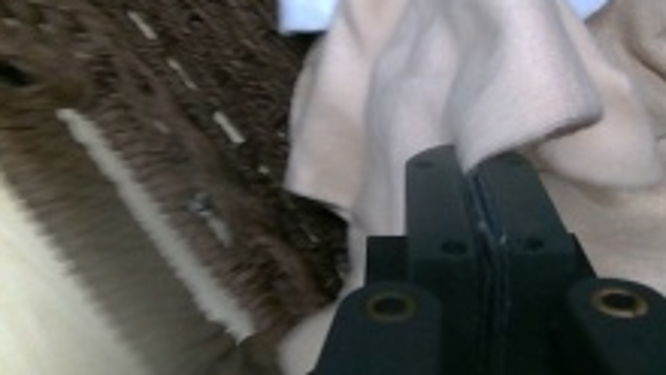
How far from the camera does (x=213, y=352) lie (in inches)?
5.28

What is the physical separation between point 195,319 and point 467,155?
0.213 ft

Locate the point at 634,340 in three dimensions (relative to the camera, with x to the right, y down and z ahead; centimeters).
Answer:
(3.0, 1.5, 6.3)

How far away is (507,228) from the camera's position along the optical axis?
0.273ft

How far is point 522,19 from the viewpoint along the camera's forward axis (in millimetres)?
115

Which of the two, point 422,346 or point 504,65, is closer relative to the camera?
point 422,346

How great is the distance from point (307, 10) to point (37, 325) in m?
0.154

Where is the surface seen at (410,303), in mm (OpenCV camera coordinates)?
(9, 13, 73)

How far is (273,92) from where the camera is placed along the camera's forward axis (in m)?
0.235

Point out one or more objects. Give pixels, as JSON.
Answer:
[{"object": "beige cloth", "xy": [613, 119]}]

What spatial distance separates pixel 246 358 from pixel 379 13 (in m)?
0.106

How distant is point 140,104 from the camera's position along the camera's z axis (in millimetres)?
192

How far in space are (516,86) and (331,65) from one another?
0.320ft

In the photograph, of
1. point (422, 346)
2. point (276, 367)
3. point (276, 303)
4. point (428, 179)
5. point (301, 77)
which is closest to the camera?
point (422, 346)

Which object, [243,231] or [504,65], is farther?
[243,231]

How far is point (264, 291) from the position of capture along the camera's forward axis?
174mm

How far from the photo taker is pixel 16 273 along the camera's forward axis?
263mm

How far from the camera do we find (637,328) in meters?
0.065
